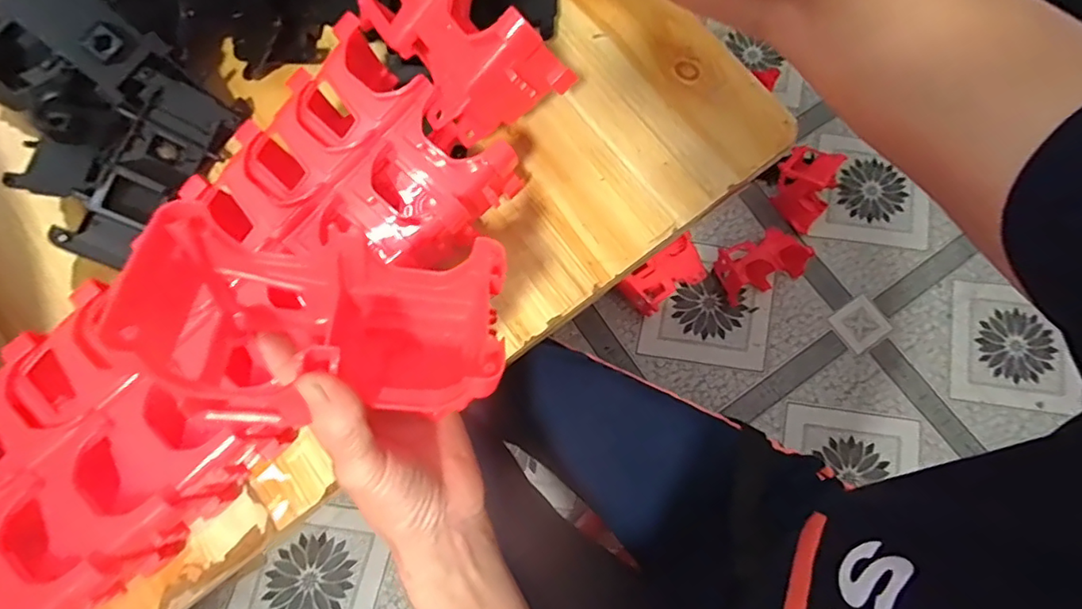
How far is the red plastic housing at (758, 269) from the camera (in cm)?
97.8
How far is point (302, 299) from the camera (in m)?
0.231
